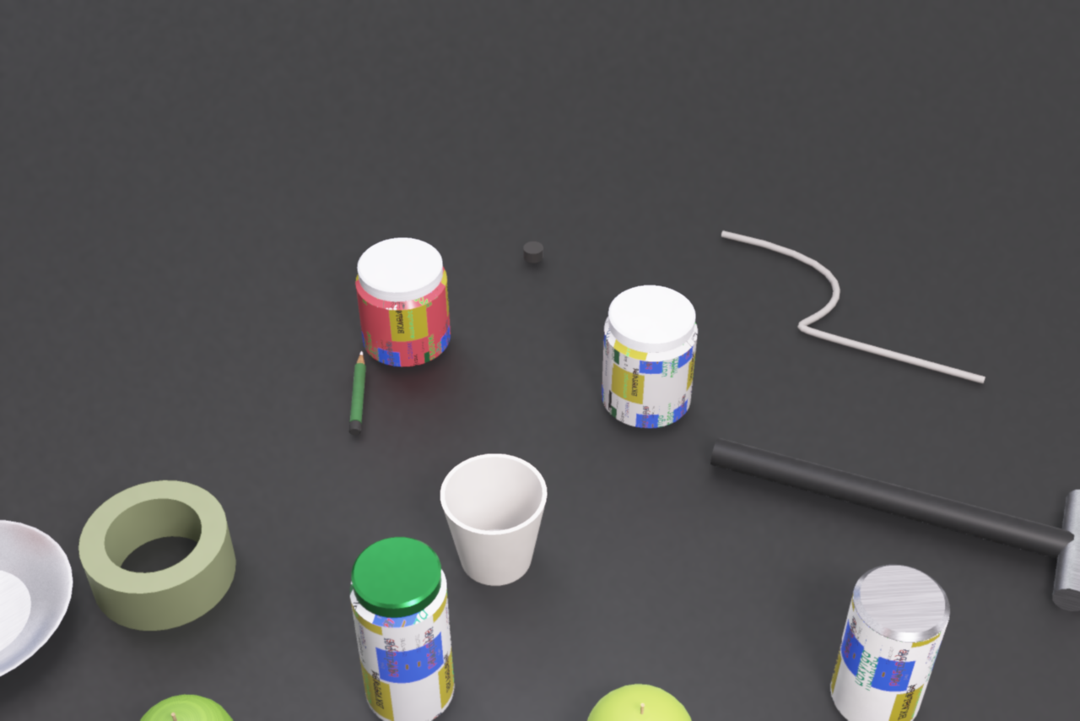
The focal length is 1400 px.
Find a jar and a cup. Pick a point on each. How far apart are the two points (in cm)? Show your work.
Jar: pixel (402, 302), depth ≈ 125.8 cm
Cup: pixel (494, 506), depth ≈ 115.2 cm
Difference across the image ≈ 19.3 cm
Depth difference = 125.8 − 115.2 = 10.6 cm
Distance = √(difference across the image² + depth difference²) = √(19.3² + 10.6²) = 22.0 cm
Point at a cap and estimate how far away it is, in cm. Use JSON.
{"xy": [533, 252], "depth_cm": 141.8}
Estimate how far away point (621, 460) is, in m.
1.227
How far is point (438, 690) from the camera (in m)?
1.014
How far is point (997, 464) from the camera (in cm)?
122.2
